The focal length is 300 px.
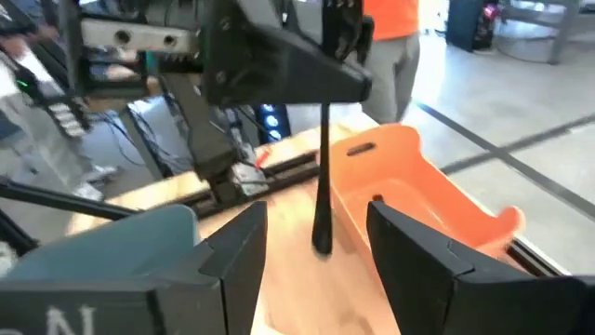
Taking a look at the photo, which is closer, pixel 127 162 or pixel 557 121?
pixel 557 121

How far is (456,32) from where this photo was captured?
10.431 ft

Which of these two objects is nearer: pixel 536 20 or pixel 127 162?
pixel 127 162

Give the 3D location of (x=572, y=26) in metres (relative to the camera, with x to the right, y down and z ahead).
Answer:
(2.263, -1.134, 2.458)

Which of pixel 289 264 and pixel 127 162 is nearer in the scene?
pixel 289 264

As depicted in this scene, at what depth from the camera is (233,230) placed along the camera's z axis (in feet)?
0.261

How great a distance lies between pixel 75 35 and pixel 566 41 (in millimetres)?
3602

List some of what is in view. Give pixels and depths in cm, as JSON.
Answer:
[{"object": "orange bin", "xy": [418, 190], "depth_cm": 54.5}]

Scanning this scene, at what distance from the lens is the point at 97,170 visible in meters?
2.369

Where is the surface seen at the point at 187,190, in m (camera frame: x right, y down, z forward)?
(-0.249, 0.057, 0.695)

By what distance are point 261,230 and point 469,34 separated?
145.48 inches

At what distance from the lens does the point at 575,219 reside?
1.392 metres

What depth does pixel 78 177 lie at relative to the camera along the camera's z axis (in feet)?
7.229

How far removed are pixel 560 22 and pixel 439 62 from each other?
0.948m

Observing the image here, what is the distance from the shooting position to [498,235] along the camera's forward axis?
37.4cm

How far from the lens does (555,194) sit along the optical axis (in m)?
1.520

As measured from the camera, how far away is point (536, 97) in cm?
224.3

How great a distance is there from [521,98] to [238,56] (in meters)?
2.782
